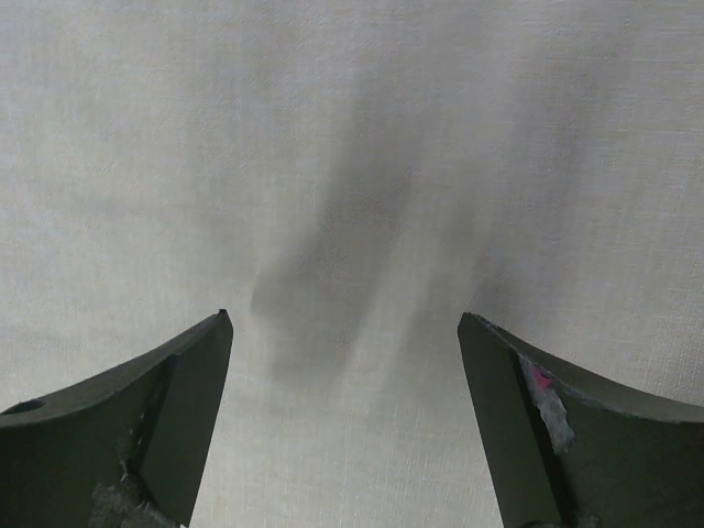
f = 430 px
Question: How far does the spot at pixel x=46, y=328 sit from the spot at pixel x=245, y=182? Use inches.
Answer: 4.5

Question: I want to know how far the spot at pixel x=245, y=182 is from the camera. Use inches.
Answer: 6.1

Question: camera to the spot at pixel x=46, y=328 longer than camera to the spot at pixel x=360, y=79? Yes or no?
Answer: Yes.

Question: Report the depth value at the spot at pixel x=364, y=204. Use inches.
Answer: 5.9

